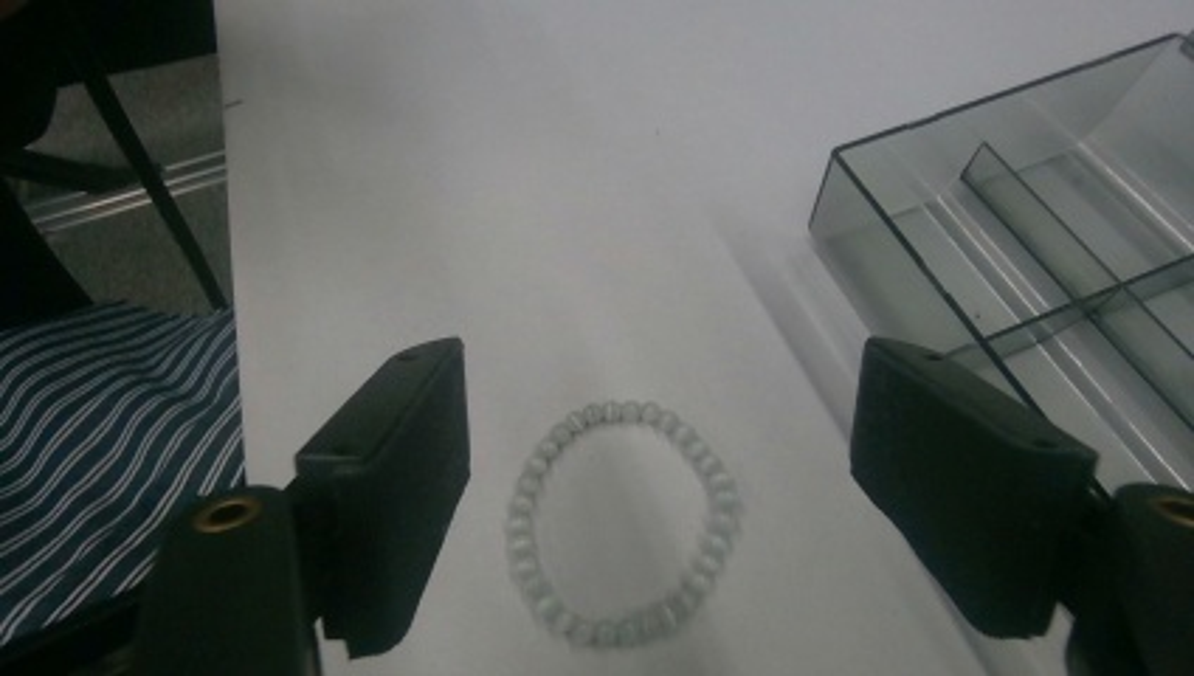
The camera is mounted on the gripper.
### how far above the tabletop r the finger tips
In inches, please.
2.9 in

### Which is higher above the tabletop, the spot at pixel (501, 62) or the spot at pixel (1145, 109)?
the spot at pixel (1145, 109)

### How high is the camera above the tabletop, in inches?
6.9 in

